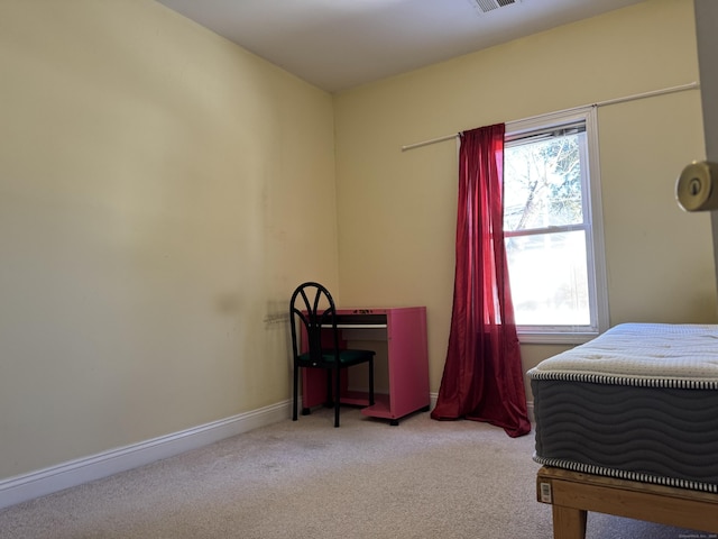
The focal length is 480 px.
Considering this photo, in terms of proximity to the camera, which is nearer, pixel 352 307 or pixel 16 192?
pixel 16 192

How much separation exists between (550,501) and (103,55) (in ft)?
9.37

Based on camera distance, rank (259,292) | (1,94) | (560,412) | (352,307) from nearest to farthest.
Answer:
(560,412) → (1,94) → (259,292) → (352,307)

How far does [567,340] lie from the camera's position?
10.2 ft

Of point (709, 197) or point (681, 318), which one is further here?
point (681, 318)

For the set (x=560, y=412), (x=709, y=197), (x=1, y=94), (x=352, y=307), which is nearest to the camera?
(x=709, y=197)

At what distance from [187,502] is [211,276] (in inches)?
54.9

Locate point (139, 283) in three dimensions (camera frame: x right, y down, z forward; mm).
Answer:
(-1204, 77, 2627)

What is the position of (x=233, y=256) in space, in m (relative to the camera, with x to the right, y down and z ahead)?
(-0.83, -0.09, 3.19)

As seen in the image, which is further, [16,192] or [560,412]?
[16,192]

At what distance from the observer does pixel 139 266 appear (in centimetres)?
263

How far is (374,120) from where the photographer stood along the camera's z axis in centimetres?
398

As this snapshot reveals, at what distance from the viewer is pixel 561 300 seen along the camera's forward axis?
3.21m

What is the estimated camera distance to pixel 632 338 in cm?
185

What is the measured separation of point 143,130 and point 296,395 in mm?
1971

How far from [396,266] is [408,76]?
152cm

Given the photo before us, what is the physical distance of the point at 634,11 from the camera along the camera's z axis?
9.69 ft

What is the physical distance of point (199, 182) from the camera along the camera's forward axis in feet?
9.86

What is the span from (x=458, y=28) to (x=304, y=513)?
3021 millimetres

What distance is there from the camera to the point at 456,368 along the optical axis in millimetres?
3377

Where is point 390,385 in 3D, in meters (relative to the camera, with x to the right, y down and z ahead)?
(0.21, 0.77, 3.19)

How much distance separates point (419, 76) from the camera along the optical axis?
3768 mm

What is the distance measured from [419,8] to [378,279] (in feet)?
6.38
